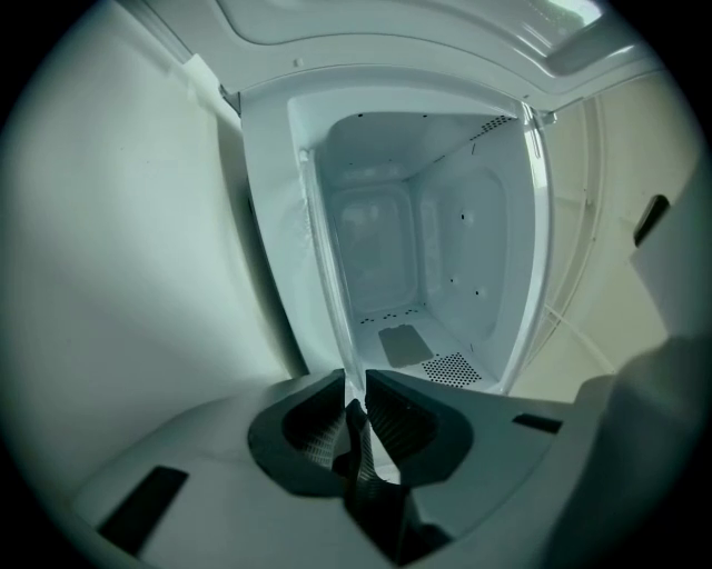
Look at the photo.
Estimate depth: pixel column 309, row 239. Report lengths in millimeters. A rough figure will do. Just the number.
83
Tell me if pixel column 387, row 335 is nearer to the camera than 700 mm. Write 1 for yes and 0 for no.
1
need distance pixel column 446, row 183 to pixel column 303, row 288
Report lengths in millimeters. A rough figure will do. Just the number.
257
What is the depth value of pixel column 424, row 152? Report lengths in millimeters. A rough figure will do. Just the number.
184
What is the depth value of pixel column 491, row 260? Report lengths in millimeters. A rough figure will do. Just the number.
171
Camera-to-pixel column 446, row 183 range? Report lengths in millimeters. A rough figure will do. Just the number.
213
